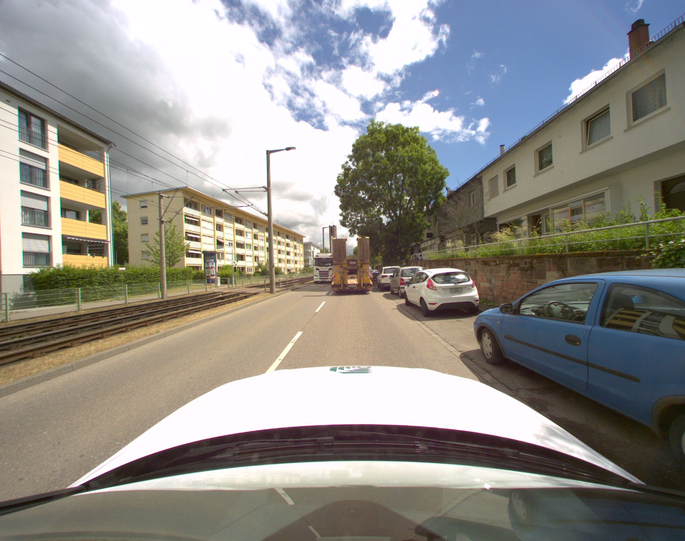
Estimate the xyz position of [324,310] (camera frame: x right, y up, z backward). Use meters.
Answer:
(-0.85, -1.54, -9.74)

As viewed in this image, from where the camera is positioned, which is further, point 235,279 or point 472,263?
point 235,279

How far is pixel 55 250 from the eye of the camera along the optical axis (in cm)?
1856

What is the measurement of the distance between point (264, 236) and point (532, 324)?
68.0 metres

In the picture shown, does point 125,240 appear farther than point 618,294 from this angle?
Yes

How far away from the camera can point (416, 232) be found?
80.1 ft

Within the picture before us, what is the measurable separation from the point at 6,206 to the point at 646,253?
28756 millimetres

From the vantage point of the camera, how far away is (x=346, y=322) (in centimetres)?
742

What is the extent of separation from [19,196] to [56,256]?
4198 mm

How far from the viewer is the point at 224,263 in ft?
160

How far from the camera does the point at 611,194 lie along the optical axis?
32.9ft

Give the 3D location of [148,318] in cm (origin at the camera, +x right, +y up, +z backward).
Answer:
(-803, -198, -1036)

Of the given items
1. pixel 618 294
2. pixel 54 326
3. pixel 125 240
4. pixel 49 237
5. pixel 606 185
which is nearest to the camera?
pixel 618 294

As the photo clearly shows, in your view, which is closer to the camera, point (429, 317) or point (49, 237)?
point (429, 317)

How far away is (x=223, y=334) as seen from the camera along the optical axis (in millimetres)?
6404

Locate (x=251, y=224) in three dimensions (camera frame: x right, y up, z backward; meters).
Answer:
(-22.33, 10.22, -59.96)

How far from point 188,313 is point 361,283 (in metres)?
8.95

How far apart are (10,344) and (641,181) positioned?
2084 cm

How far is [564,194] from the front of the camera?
12630mm

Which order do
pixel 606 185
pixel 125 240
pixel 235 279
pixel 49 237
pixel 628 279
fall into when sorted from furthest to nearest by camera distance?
pixel 125 240 → pixel 235 279 → pixel 49 237 → pixel 606 185 → pixel 628 279

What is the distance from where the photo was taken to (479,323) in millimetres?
4228

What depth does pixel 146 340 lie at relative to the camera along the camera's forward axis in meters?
5.60

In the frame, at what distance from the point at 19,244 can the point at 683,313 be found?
27751mm
